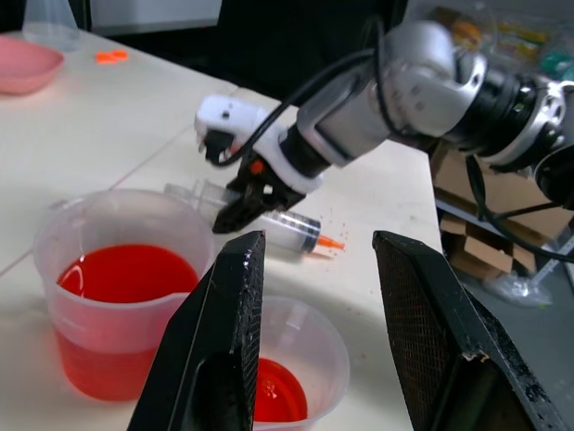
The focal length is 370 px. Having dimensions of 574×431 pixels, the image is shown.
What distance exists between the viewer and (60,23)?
23.87 inches

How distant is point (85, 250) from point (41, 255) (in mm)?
47

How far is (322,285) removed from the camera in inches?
14.36

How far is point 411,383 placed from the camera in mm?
74

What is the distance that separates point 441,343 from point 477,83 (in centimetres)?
22.1

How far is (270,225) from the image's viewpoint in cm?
35.7

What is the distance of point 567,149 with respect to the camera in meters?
0.241

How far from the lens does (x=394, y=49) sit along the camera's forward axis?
23.4 centimetres

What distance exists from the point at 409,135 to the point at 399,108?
27mm

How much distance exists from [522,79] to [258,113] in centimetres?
18.8

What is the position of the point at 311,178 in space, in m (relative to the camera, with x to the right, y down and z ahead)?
(0.020, -0.031, 0.306)

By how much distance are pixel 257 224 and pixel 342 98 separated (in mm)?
149

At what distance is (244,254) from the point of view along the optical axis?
0.079 meters

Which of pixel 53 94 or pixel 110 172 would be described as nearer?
pixel 110 172

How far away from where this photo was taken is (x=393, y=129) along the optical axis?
0.258 m

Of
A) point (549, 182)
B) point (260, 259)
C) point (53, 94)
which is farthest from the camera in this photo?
point (53, 94)

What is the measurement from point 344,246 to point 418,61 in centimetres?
23.3

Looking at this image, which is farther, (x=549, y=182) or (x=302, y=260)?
(x=302, y=260)

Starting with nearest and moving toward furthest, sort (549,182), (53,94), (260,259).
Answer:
(260,259)
(549,182)
(53,94)

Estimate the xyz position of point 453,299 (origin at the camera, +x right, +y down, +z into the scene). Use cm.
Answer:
(3.0, 1.5, 6.6)

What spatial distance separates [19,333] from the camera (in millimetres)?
252

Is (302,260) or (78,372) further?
(302,260)

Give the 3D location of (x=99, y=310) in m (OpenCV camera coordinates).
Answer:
(-0.091, 0.046, 0.177)
